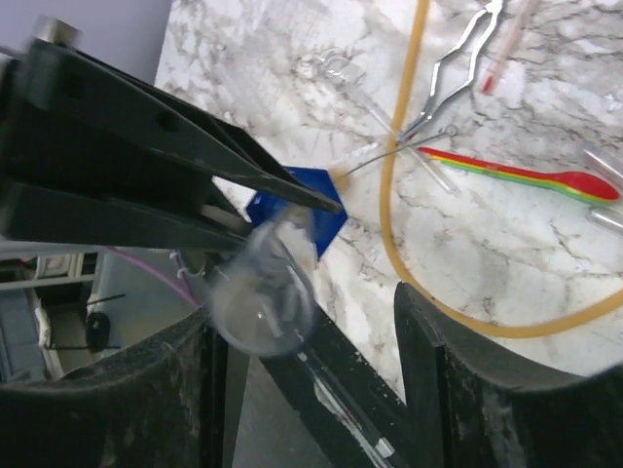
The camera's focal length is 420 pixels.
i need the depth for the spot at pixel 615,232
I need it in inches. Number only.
9.4
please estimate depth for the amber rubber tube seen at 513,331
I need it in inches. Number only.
11.3
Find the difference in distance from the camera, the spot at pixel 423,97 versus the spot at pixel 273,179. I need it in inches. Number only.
5.9
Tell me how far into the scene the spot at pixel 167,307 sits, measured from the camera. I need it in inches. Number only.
27.3
